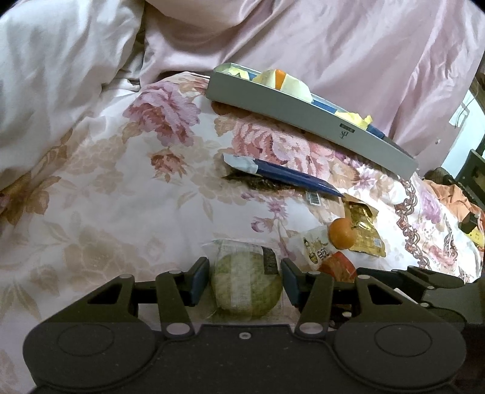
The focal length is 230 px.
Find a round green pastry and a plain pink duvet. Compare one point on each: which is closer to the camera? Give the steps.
Round green pastry: pixel (247, 286), depth ≈ 12.7 cm
Plain pink duvet: pixel (333, 45), depth ≈ 44.0 cm
Compare the depths: 12.7 < 44.0
Answer: round green pastry
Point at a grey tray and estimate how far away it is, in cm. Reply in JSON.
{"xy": [303, 114], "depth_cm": 25.1}
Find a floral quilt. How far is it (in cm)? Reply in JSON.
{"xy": [127, 188], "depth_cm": 19.4}
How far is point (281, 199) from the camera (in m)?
0.265
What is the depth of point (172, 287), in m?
0.084
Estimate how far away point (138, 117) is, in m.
0.246
